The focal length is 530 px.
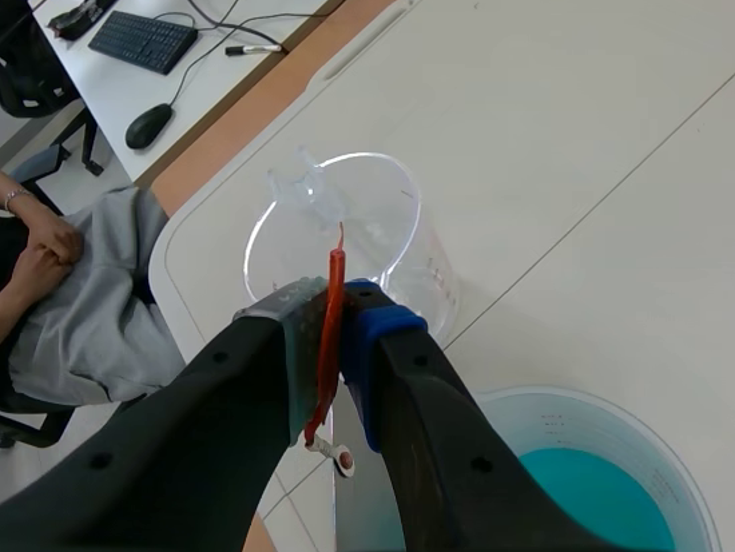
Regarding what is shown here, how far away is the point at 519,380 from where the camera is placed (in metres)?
0.261

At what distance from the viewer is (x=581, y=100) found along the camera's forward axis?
0.324 meters

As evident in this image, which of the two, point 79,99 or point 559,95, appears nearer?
point 559,95

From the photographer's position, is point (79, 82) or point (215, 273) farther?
point (79, 82)

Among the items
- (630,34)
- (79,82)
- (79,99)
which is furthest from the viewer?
(79,99)

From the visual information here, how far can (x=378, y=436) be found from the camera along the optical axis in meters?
0.103

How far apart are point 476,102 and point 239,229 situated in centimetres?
19.8

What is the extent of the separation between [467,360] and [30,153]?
132.64 inches

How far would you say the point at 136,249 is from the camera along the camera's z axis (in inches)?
45.67

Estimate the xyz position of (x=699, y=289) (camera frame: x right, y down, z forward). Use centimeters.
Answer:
(15.9, 0.6, 24.2)

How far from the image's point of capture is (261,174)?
1.397 ft

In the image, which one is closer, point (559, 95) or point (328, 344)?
point (328, 344)

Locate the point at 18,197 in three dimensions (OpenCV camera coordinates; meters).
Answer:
(-0.780, -0.176, 1.187)

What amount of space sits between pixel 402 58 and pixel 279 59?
587mm

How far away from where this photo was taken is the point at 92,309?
1.053 m

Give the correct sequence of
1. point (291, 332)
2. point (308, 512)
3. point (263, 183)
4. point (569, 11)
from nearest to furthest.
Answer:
1. point (291, 332)
2. point (308, 512)
3. point (569, 11)
4. point (263, 183)

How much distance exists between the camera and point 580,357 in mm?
253

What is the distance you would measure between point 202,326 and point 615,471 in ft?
0.925

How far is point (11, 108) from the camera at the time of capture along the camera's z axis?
2381mm

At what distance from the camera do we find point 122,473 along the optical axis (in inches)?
2.47

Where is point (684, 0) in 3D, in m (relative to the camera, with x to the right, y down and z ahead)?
(0.201, -0.175, 0.324)

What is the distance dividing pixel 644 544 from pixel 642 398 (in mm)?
65

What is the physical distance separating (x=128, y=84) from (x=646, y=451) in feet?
3.996
